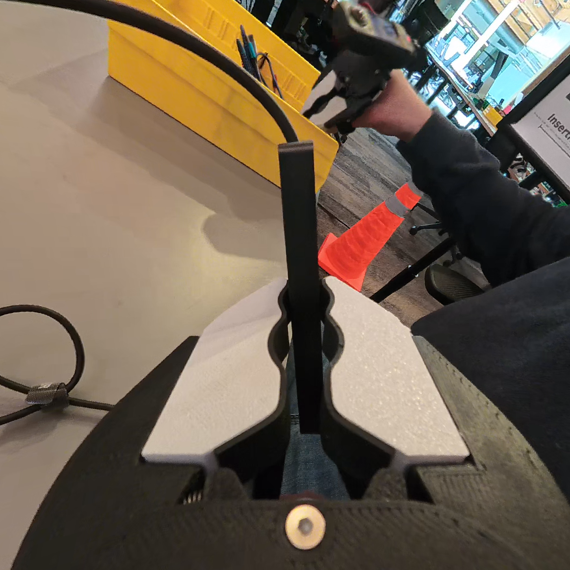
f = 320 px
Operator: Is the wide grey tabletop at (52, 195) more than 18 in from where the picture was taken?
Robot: No.
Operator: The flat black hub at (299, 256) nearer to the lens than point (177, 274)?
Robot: Yes.
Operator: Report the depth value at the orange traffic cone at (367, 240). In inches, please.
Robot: I'd estimate 59.7 in.
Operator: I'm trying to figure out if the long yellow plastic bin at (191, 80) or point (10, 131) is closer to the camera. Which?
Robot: It's point (10, 131).
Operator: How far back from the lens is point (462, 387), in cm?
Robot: Somewhere near 7.2 cm.
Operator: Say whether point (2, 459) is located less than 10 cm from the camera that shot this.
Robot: No.
